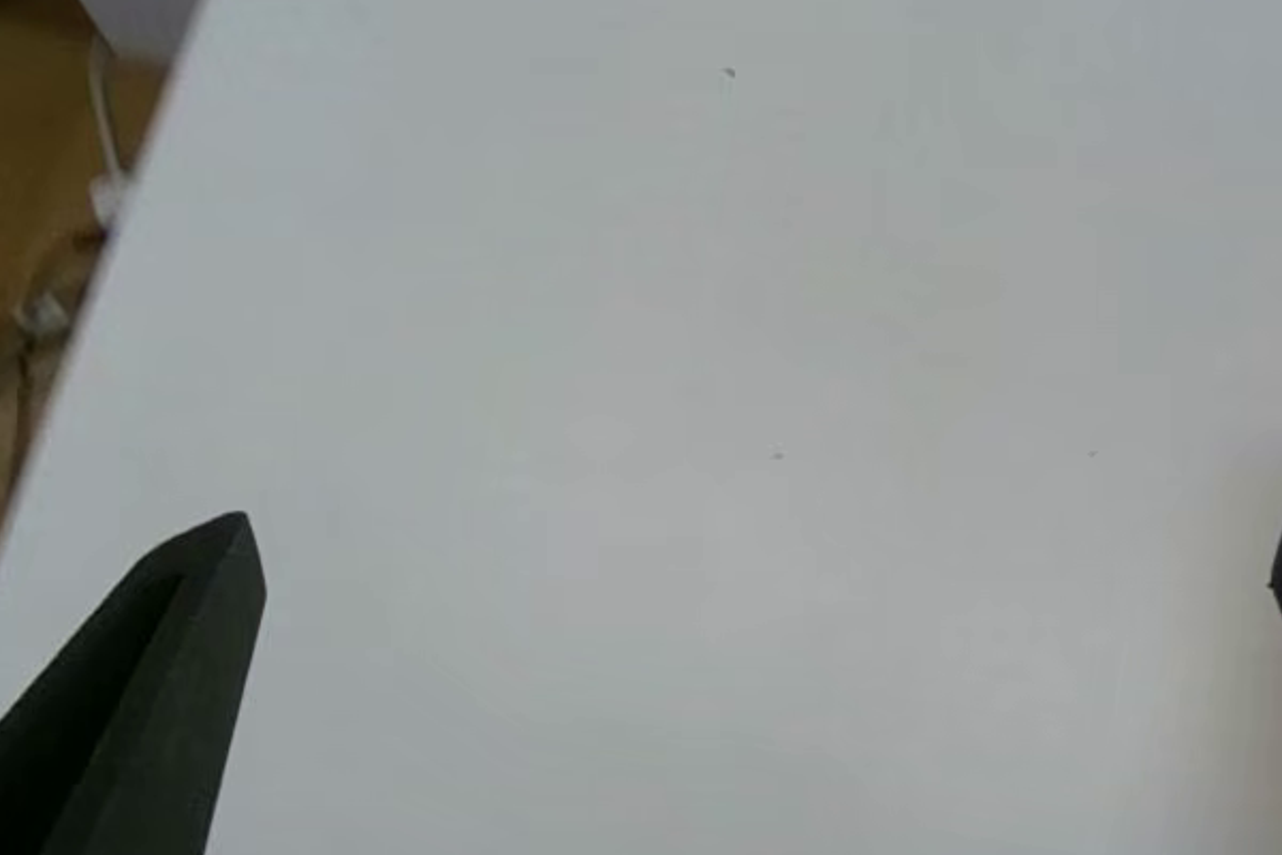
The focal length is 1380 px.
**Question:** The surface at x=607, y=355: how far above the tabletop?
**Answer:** 0.0 inches

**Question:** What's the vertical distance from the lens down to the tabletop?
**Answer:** 17.4 inches

